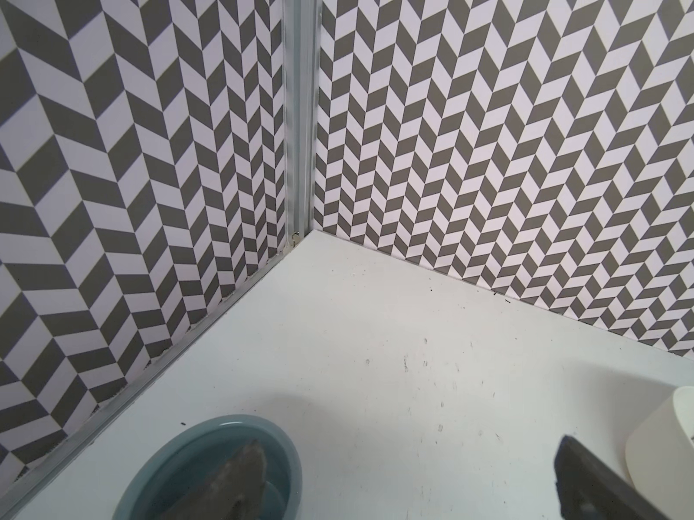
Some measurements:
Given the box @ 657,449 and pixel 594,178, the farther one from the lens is pixel 594,178.
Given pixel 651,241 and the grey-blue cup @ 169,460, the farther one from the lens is pixel 651,241.
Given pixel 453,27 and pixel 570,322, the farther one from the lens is pixel 570,322.
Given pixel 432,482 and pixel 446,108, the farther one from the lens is pixel 446,108.
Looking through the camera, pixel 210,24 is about 29.5 cm away.
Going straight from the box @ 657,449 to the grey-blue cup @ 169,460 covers 37.1 cm.
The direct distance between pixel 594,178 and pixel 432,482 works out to 39.9 cm.
